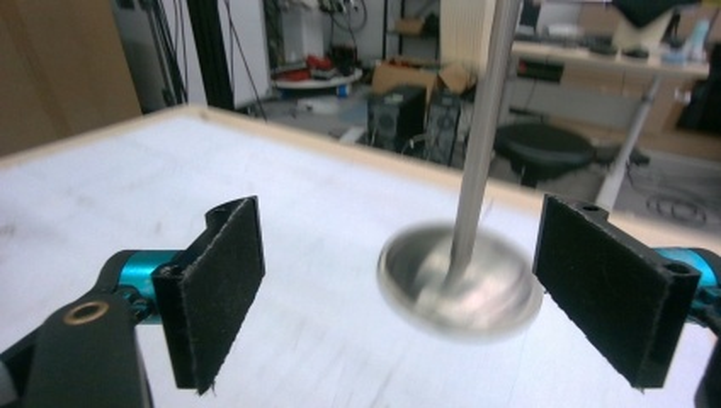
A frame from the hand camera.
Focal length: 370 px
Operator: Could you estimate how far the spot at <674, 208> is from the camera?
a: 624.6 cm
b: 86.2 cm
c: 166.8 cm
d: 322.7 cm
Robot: c
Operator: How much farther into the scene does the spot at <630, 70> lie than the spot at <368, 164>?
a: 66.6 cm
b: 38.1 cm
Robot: a
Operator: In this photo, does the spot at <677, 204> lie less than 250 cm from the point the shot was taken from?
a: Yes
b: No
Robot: a
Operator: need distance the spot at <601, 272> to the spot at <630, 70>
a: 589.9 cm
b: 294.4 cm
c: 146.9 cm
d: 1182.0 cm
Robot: c
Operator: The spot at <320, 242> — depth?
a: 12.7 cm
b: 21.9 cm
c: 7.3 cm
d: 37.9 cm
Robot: d
